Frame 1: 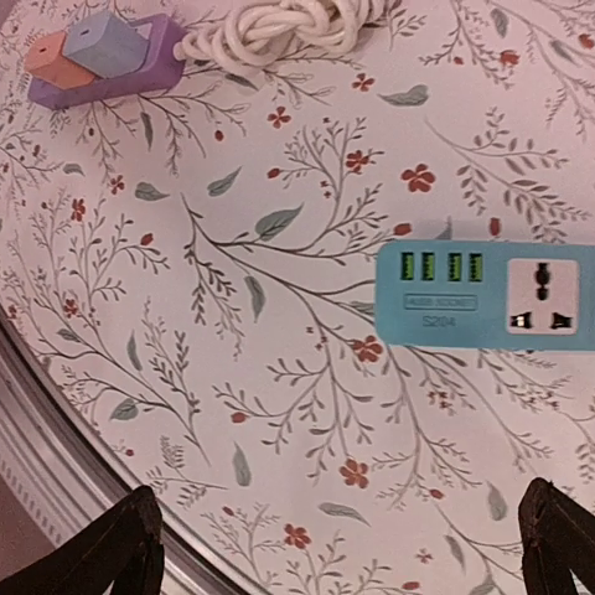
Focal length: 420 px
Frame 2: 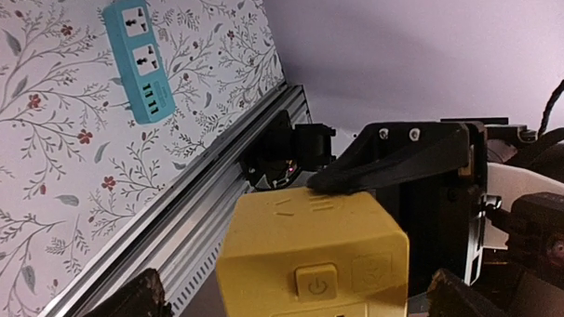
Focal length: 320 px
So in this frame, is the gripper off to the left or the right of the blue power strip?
Right

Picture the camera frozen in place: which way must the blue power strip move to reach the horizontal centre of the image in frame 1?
Left

